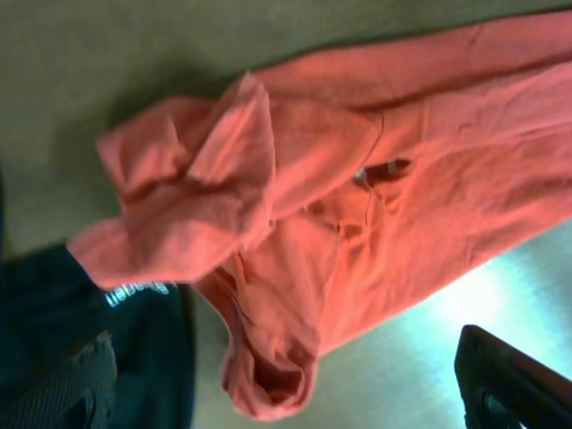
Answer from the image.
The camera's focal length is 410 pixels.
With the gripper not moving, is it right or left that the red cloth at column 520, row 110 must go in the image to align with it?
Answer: left
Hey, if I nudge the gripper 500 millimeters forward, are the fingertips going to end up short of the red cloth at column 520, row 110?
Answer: Nope
